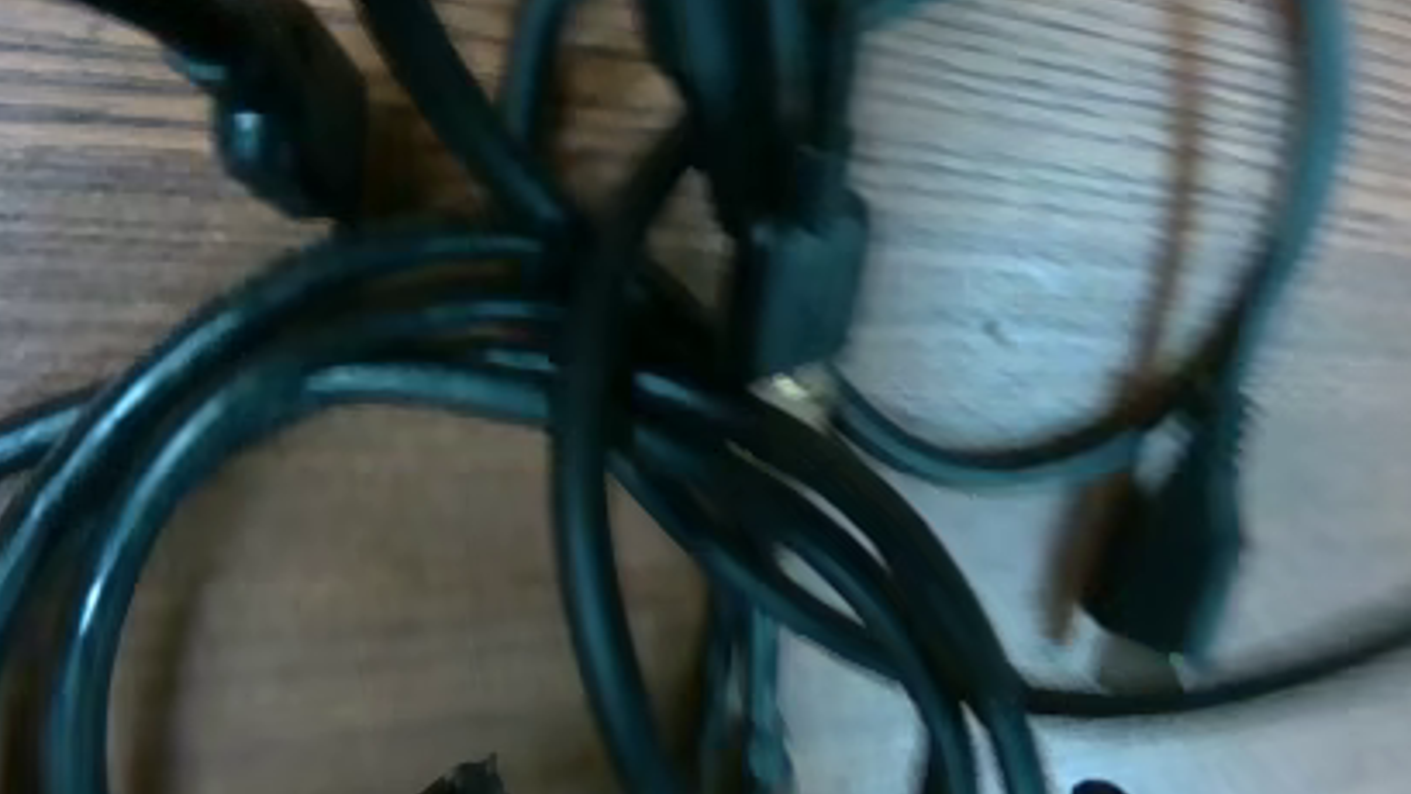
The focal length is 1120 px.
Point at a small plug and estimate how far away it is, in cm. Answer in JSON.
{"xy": [1160, 581], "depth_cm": 18.0}
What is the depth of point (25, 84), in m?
0.105
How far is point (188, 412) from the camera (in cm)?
11.0
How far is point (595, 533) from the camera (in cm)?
11.5
